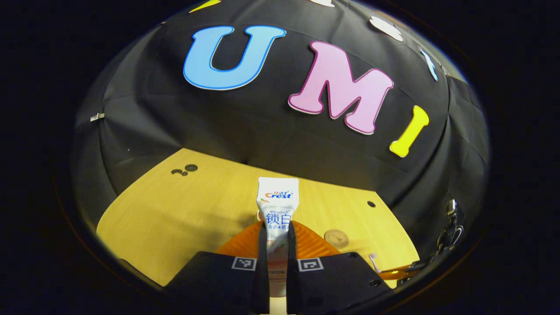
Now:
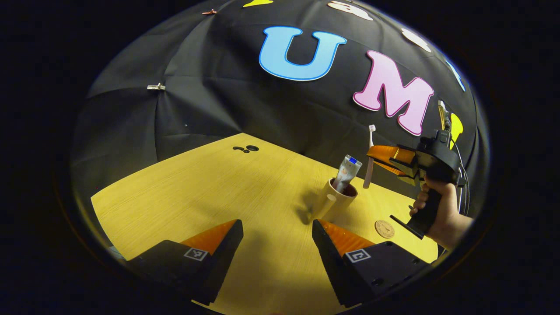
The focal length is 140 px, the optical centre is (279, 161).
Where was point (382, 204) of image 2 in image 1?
[334, 208]
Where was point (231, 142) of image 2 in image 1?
[170, 164]
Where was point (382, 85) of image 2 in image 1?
[326, 82]
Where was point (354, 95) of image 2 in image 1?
[289, 99]
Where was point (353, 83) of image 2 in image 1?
[290, 84]
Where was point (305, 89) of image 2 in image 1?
[233, 98]
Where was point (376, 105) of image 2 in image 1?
[318, 107]
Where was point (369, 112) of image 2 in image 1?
[309, 116]
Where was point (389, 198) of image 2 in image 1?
[342, 199]
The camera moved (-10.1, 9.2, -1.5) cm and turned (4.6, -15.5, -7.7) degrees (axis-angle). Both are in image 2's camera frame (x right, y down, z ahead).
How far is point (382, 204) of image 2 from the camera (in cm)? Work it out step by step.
Match in image 1: (334, 208)
Lens distortion: too large to triangulate
Estimated depth ≈ 40.6 cm
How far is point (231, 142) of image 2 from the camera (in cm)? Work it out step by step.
Match in image 1: (170, 164)
Lens distortion: too large to triangulate
Estimated depth ≈ 53.5 cm
